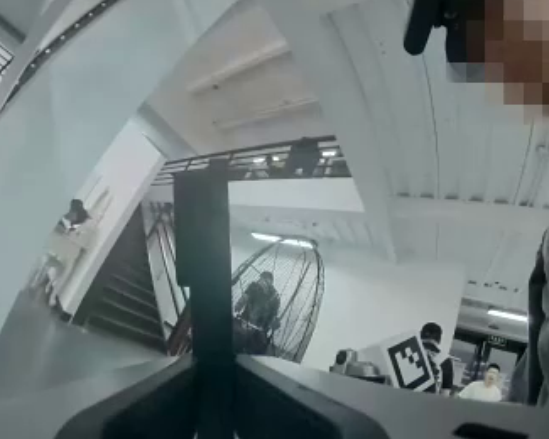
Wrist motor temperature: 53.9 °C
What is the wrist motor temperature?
The wrist motor temperature is 53.9 °C.
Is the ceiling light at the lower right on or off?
It's on
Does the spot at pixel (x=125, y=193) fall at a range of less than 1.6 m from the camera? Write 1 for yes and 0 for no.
0
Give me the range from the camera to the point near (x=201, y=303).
0.09 m.
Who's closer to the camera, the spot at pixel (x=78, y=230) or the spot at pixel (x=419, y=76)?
The spot at pixel (x=419, y=76).
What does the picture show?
A tilted view inside a white-walled building with a staircase, an upper railing, several people and a black gripper in the foreground.
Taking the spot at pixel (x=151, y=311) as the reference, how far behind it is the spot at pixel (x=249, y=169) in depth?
1.21 m.
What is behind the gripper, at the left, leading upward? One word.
Stairs
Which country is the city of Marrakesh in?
Morocco
